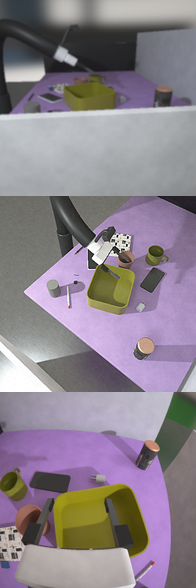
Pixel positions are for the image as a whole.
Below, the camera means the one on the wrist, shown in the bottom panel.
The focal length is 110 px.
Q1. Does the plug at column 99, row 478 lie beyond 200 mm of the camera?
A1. yes

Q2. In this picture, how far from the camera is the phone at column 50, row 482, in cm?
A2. Maybe 36.9 cm.

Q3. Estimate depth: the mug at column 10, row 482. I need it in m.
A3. 0.325 m.

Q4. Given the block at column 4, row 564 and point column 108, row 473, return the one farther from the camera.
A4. Looks like point column 108, row 473.

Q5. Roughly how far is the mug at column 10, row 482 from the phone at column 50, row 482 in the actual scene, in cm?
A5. Looks like 17.1 cm.

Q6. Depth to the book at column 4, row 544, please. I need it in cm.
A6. Roughly 23.5 cm from the viewpoint.

